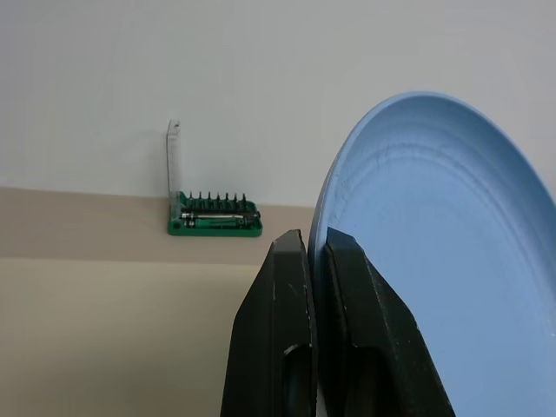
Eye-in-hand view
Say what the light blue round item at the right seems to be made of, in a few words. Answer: Smooth plastic, it seems.
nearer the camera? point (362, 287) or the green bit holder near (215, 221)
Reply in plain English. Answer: Of point (362, 287) and the green bit holder near (215, 221), the lower depth value goes to point (362, 287).
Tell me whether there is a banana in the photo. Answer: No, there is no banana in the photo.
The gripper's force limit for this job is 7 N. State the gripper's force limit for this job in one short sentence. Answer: The gripper's force limit is 7 N.
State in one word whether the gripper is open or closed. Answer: Closed
